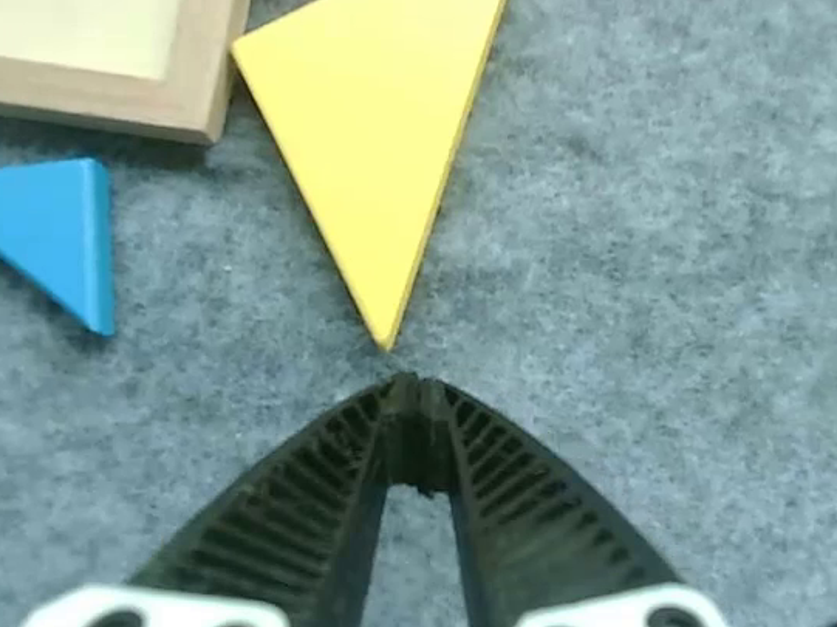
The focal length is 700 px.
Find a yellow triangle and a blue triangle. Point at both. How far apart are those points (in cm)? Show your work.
Yellow triangle: pixel (364, 78), depth ≈ 13.5 cm
Blue triangle: pixel (40, 214), depth ≈ 12.9 cm
Difference across the image ≈ 6.5 cm
Depth difference = 13.5 - 12.9 = 0.6 cm
Total distance = √(difference across the image² + depth difference²) = √(6.5² + 0.6²) = 6.5 cm
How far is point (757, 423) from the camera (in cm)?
13.7
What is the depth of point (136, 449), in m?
0.13
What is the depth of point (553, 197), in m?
0.14
